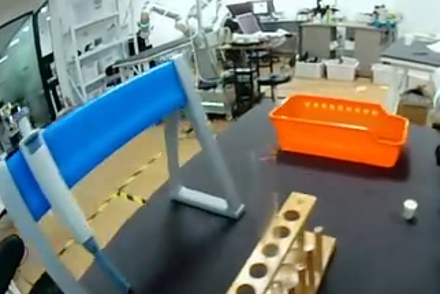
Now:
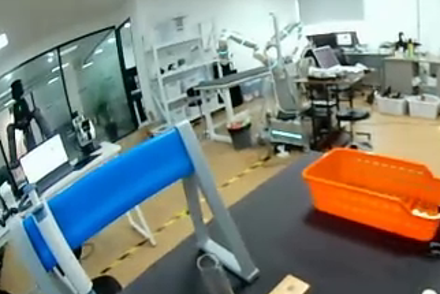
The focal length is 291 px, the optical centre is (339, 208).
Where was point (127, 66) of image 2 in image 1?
[44, 53]
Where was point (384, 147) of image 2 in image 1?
hidden
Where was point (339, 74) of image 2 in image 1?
[262, 39]
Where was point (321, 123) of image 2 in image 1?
[242, 90]
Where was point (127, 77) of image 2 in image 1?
[44, 65]
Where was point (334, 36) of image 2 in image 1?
[250, 5]
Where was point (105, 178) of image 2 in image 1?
[102, 107]
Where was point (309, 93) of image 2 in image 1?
[226, 63]
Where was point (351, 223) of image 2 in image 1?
[318, 158]
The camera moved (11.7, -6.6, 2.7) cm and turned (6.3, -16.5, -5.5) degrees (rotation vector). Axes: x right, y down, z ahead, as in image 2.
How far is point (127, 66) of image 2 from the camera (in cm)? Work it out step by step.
In image 1: (44, 53)
Lens distortion: too large to triangulate
Depth ≈ 393.5 cm
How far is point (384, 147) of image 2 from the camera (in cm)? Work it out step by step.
In image 1: hidden, so can't triangulate
Depth ≈ 277.3 cm
